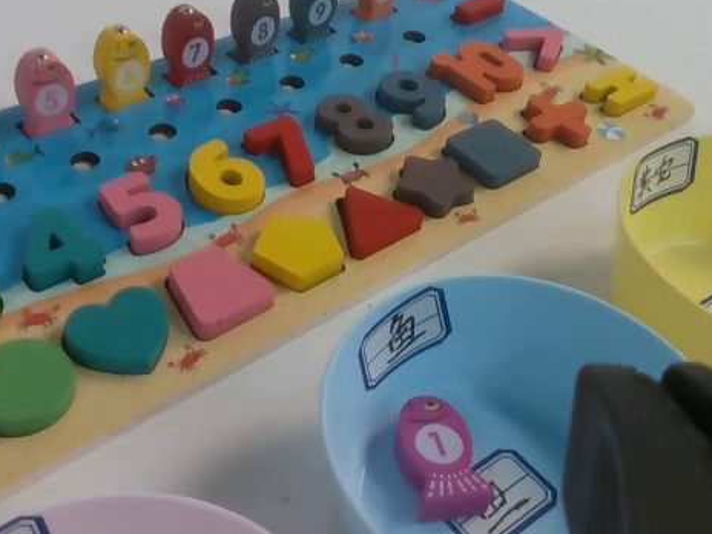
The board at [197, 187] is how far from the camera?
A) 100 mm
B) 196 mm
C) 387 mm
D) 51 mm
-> C) 387 mm
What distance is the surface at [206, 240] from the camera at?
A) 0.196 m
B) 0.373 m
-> B) 0.373 m
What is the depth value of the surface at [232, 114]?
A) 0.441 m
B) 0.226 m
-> A) 0.441 m
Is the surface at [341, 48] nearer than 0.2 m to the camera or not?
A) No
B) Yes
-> A) No
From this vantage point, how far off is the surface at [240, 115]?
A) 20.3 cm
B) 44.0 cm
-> B) 44.0 cm
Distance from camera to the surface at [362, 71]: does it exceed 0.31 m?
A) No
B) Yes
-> B) Yes
